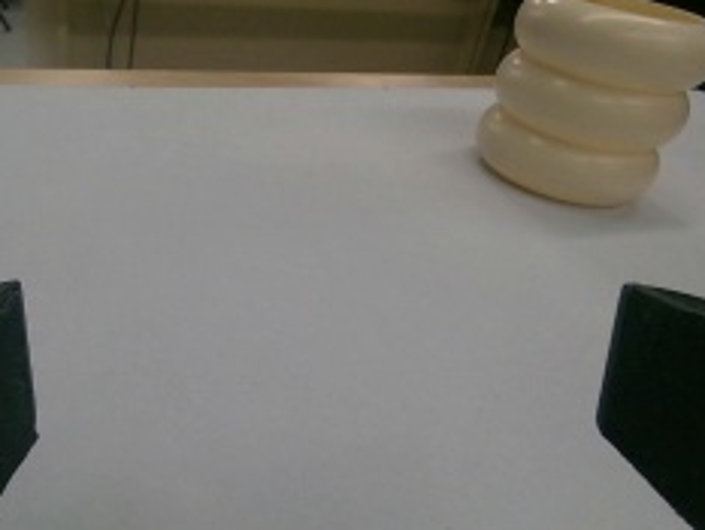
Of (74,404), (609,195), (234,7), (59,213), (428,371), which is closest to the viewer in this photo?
(74,404)

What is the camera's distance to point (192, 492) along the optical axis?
163 millimetres

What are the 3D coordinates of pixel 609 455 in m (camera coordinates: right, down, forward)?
(0.079, 0.060, 0.217)

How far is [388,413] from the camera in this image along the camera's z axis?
209mm

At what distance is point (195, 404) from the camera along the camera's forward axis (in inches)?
7.50

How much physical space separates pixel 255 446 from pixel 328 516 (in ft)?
0.094

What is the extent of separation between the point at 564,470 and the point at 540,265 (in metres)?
0.135

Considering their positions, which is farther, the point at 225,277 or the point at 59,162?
the point at 59,162

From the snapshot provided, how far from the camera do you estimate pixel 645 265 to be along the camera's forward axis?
1.148ft

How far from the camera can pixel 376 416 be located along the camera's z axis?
0.206 m

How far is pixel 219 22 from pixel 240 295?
4.952 ft

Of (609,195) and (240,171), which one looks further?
(609,195)

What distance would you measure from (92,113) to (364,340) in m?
0.234

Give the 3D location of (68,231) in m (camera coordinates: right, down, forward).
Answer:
(-0.117, -0.014, 0.257)

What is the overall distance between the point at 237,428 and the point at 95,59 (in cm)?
151.7

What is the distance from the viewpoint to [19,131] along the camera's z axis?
0.328 m

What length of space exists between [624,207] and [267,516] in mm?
321

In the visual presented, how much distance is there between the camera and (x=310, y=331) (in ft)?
0.774

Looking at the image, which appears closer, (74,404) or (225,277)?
(74,404)

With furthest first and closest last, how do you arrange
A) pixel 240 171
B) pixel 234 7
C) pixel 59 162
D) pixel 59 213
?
pixel 234 7, pixel 240 171, pixel 59 162, pixel 59 213

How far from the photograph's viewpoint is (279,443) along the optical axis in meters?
0.186

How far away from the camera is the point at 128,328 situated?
21.2 cm

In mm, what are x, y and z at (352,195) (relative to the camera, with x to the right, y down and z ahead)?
(-2, -36, 346)
